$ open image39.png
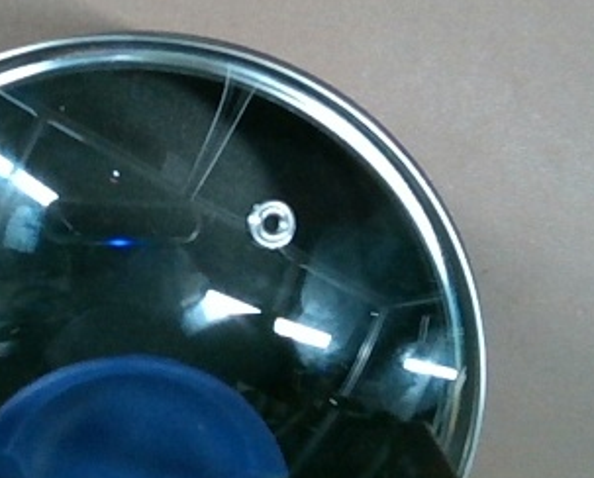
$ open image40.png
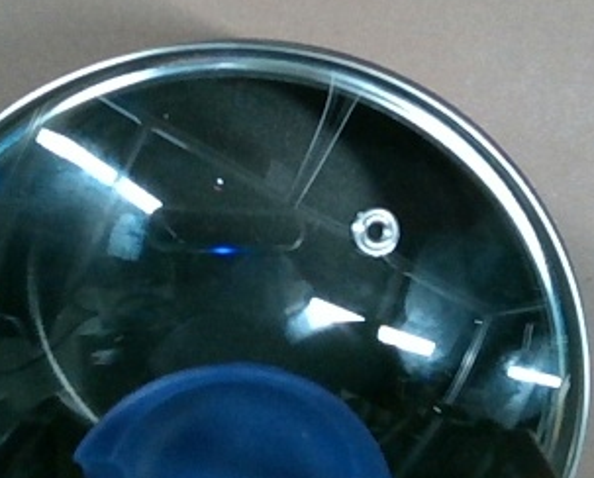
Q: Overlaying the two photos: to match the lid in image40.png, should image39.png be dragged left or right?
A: right
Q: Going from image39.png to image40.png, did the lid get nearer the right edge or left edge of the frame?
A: right edge
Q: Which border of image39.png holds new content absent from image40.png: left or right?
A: right
